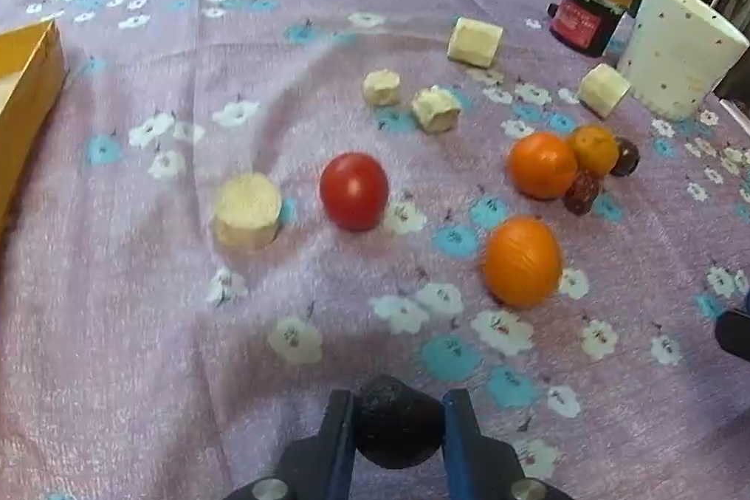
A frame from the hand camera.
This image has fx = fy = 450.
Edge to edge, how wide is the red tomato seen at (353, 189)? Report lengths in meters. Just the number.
0.029

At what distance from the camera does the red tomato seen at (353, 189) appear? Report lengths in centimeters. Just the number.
17.9

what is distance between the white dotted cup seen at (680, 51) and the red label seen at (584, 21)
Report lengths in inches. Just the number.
3.8

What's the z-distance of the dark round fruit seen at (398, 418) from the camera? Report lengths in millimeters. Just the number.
112

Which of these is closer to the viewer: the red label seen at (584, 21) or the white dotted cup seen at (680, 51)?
white dotted cup

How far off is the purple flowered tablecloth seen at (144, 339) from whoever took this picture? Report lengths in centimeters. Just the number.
14.9

